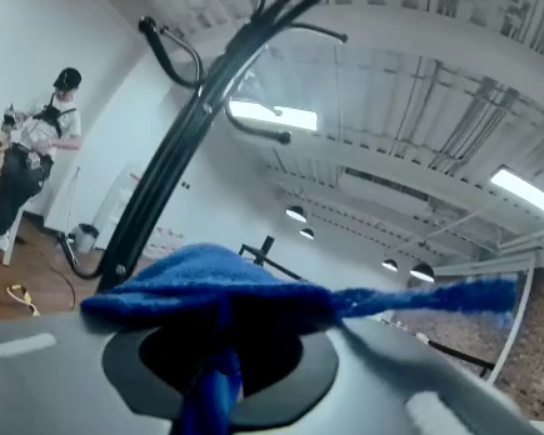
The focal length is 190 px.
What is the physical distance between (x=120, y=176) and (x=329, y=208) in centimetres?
547.8

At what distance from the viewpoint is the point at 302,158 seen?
377.3 cm

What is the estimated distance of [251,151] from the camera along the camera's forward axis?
4.280m

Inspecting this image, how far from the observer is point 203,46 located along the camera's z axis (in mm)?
1378

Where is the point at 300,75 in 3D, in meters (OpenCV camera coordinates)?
(0.393, -1.547, 1.792)

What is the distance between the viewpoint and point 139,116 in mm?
1747

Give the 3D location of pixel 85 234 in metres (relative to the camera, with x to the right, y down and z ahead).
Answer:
(-2.077, 0.270, 1.509)

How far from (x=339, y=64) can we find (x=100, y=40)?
2.603 meters

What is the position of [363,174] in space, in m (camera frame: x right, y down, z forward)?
(1.426, -0.627, 2.848)

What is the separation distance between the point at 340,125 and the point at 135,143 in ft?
9.202

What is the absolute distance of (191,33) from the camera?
1.524 m

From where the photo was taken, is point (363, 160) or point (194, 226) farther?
point (194, 226)

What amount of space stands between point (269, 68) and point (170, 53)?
130.0cm

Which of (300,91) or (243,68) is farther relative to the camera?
(300,91)

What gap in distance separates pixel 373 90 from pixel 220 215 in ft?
11.952

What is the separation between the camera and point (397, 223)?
150.12 inches

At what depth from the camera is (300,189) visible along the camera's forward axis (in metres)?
4.677

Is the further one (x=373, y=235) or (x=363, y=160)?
(x=373, y=235)

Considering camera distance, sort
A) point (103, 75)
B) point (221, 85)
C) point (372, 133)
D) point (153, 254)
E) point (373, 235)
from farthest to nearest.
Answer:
point (373, 235) > point (153, 254) > point (372, 133) > point (103, 75) > point (221, 85)

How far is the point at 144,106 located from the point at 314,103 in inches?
85.34

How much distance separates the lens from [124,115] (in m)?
1.580

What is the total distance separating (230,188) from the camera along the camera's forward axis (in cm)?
416.5

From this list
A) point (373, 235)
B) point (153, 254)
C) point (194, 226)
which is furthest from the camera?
point (373, 235)
